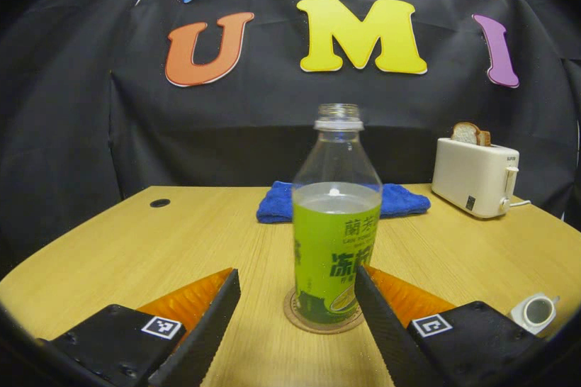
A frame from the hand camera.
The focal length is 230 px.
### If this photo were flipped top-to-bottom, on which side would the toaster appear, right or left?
Right.

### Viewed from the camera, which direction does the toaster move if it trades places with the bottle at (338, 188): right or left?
Left.

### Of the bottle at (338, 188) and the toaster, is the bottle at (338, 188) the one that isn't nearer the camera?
No.

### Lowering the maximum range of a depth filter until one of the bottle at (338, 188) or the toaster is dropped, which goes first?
The toaster.

